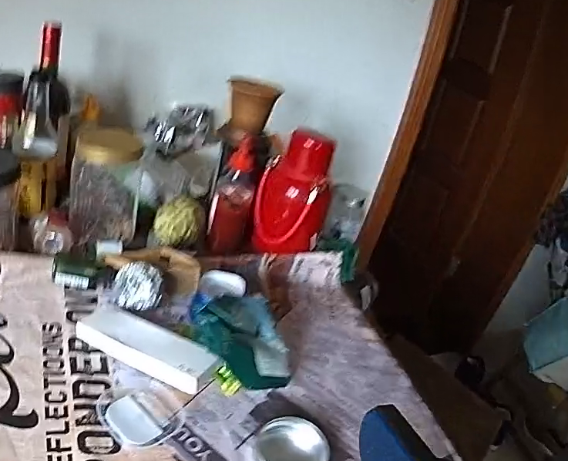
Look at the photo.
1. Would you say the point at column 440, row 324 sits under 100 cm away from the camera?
No.
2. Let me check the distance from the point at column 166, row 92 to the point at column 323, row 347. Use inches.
21.6 in.
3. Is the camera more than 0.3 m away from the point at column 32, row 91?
Yes.
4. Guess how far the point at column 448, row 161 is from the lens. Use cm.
187.6 cm.
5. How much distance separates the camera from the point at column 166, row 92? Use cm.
84.6 cm.
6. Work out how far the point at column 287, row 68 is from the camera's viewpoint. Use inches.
36.4 in.
